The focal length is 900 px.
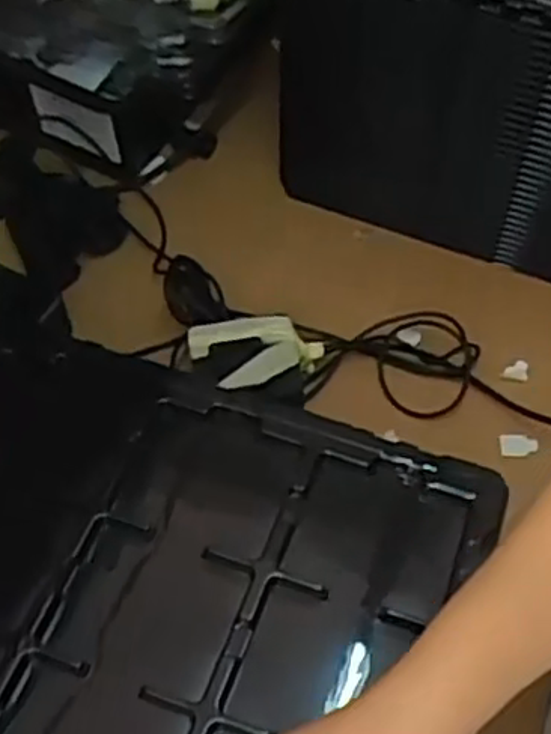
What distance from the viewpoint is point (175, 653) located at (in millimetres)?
479

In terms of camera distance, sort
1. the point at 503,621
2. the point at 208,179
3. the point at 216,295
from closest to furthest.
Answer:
the point at 503,621
the point at 216,295
the point at 208,179

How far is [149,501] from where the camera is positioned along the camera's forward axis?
52.4cm

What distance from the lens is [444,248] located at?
30.29 inches

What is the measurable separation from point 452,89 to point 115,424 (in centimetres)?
34.6

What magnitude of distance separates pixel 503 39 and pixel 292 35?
0.151 meters

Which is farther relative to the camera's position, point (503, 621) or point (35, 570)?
point (35, 570)

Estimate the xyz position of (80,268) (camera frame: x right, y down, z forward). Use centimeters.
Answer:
(-15.7, -8.0, 74.5)

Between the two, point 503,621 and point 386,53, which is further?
point 386,53

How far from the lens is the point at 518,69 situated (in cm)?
62.2

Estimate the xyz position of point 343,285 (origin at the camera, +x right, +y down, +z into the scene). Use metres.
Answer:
(0.058, -0.068, 0.753)

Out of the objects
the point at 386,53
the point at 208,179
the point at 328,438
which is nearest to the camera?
the point at 328,438

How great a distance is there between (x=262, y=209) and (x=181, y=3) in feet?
0.580

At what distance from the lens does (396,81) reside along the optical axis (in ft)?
2.170

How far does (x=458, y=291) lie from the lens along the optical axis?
739 millimetres

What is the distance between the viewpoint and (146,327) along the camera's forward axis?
0.720 metres

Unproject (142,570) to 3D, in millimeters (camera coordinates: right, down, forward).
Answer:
(-73, 113, 503)

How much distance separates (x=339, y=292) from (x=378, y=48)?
0.201 metres

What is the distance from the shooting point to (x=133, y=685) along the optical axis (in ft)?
1.546

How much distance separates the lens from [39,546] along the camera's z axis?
51.7 centimetres

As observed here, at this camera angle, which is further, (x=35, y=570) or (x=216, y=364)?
(x=216, y=364)

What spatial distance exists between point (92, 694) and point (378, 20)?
45.8 cm

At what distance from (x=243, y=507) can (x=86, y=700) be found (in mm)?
131
